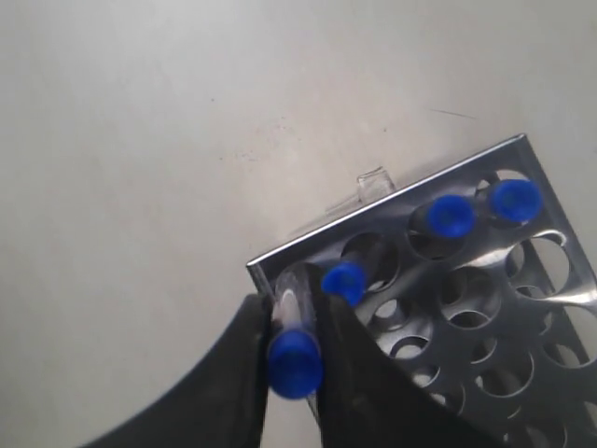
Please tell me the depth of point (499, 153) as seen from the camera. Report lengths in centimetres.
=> around 16.1cm
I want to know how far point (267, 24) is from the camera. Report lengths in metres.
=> around 0.256m
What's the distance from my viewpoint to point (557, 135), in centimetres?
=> around 24.5cm
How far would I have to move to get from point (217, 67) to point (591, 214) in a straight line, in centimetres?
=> around 21.5cm
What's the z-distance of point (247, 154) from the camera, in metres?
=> around 0.255m
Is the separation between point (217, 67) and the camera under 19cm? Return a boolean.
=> false
